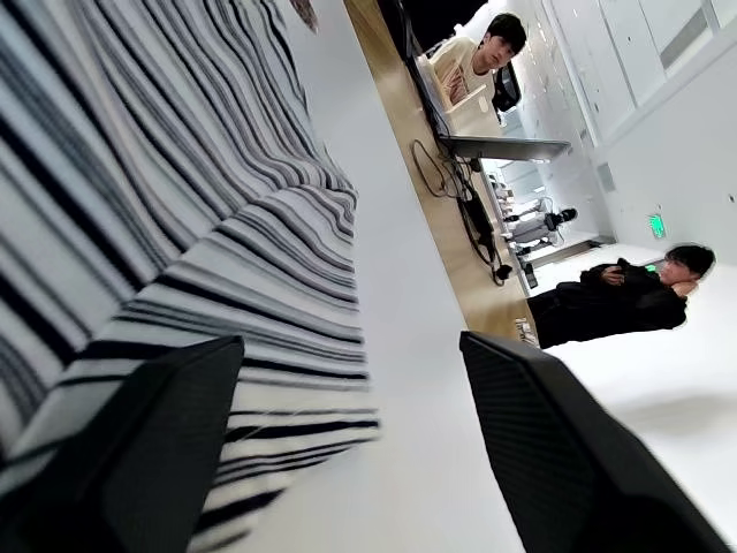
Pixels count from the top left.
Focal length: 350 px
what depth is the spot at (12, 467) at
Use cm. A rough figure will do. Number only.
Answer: 7
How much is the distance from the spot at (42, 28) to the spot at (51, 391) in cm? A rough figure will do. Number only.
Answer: 10
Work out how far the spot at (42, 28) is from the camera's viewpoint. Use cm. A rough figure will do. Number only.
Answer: 10
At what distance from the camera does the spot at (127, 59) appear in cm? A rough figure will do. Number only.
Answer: 12
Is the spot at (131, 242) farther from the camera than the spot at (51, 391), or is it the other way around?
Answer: spot at (131, 242)
